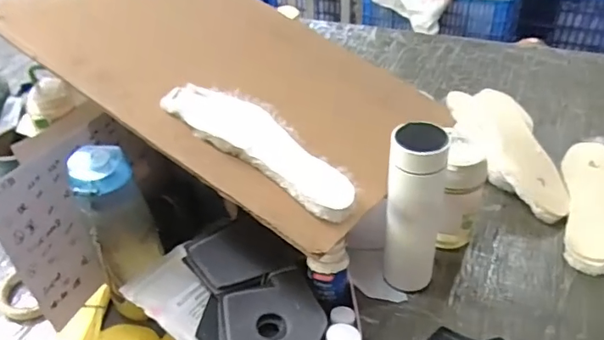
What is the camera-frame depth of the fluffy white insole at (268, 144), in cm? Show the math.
Edges: (172, 88), (353, 210)
Actual size across the line of sight ≈ 25.7 cm
Apparent size = √((353 − 172)² + (210 − 88)²) = 218 px
Focal length ≈ 510 px
Distance from the camera = focal length × actual size / apparent size = 510 × 25.7 / 218 = 60.1 cm
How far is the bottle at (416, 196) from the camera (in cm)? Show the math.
Edges: (421, 121), (408, 292)
Actual size across the line of sight ≈ 20.6 cm
Apparent size = √((421 − 408)² + (292 − 121)²) = 171 px
Distance from the camera = focal length × actual size / apparent size = 510 × 20.6 / 171 = 61.4 cm
